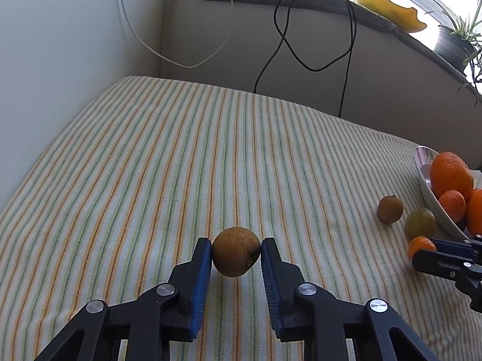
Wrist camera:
1. How far does the brown round fruit lie from the point of view of this shot?
(A) 0.111 m (B) 0.067 m
(A)
2. How wide is the brown round fruit, for grasping purposes?
(A) 0.016 m (B) 0.026 m
(B)
3. From the camera, how far is the striped cloth?
(A) 0.098 m (B) 0.052 m (C) 0.028 m (D) 0.185 m
(D)
